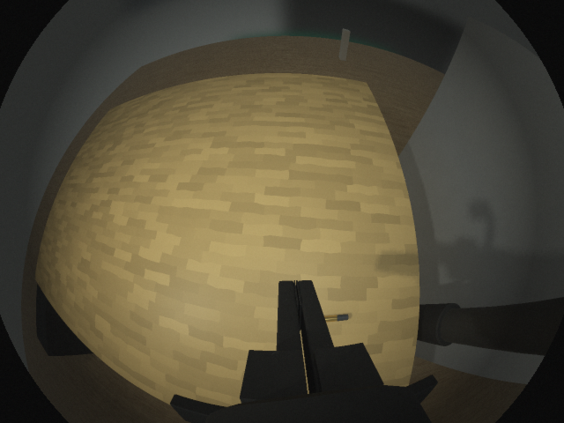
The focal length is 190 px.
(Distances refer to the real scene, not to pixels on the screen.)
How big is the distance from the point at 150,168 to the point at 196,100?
0.310m

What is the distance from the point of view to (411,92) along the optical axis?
64.86 inches

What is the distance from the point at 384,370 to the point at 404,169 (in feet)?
3.151

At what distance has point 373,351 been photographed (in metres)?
0.227

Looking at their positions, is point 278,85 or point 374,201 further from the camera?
point 278,85

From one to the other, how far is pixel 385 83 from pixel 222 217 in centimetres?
254.1

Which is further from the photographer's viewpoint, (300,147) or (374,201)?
(300,147)

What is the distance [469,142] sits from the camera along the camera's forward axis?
0.372m

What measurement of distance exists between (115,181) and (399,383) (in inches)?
33.71

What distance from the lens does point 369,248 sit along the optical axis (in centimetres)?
30.5

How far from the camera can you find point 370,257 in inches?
11.71

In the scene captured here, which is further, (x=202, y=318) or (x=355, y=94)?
(x=355, y=94)

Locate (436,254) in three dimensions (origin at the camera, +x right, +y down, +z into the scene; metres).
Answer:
(0.617, 0.170, 0.552)

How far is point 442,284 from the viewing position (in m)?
0.479

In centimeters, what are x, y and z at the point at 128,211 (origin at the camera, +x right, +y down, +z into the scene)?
(-38.1, 0.1, 35.3)

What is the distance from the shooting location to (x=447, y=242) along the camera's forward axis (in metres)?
0.498

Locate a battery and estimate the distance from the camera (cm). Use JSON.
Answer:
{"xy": [336, 317], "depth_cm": 25.0}

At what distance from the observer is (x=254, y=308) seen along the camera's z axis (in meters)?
0.270
